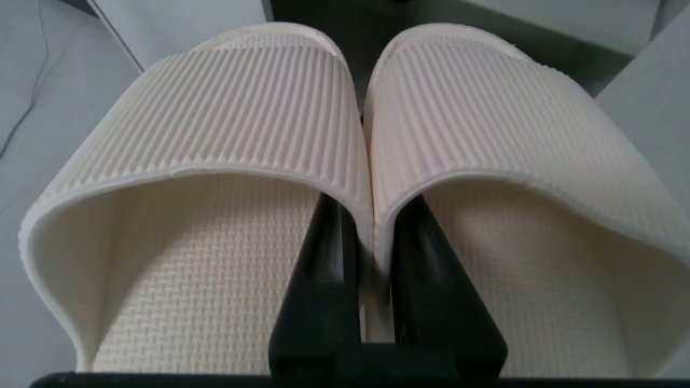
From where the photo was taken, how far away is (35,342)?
79.7 cm

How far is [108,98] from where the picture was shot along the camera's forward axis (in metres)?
1.030
